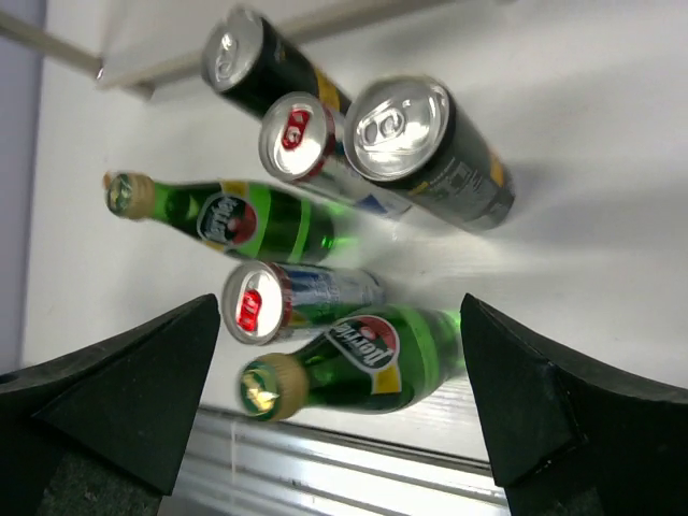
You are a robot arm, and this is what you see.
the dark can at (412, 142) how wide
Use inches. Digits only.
1.9

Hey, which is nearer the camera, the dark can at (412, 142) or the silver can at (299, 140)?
dark can

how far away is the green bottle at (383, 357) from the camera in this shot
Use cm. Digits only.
22.2

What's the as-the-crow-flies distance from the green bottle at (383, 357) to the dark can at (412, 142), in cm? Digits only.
11.0

